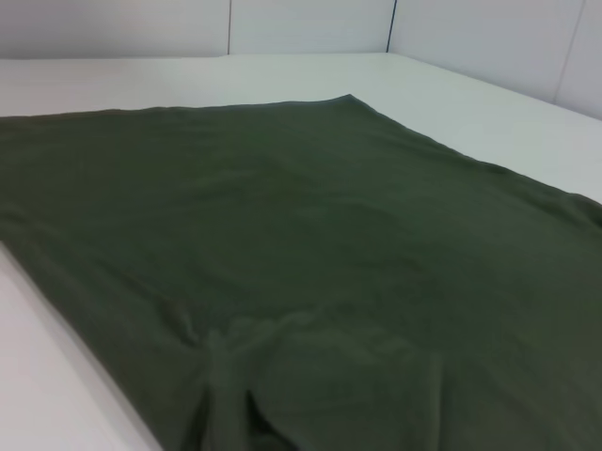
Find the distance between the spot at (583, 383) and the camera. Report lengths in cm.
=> 31.2
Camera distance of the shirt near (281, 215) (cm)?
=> 45.9
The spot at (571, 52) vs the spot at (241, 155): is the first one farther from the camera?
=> Yes.
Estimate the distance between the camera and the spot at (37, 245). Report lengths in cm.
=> 37.8
